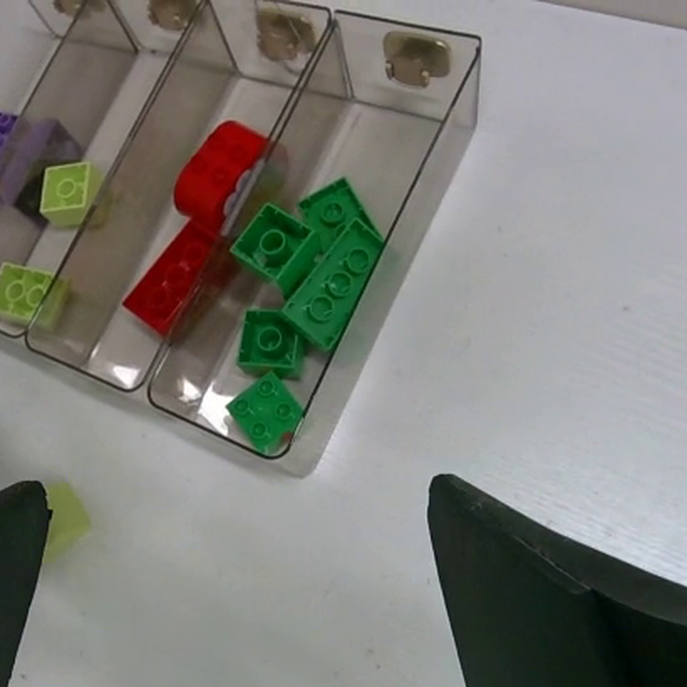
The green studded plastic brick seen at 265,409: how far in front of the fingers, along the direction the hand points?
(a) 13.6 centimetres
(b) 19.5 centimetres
a
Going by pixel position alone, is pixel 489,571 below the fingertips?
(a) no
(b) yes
b
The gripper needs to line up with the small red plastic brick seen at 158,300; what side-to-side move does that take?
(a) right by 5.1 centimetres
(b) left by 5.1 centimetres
b
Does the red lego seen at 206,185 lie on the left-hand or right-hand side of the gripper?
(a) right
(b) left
b
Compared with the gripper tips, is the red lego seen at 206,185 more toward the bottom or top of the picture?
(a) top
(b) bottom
a
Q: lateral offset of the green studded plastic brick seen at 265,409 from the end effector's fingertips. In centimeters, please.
Right by 0.9 centimetres
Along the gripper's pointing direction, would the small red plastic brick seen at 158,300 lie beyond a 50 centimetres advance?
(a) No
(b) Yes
a
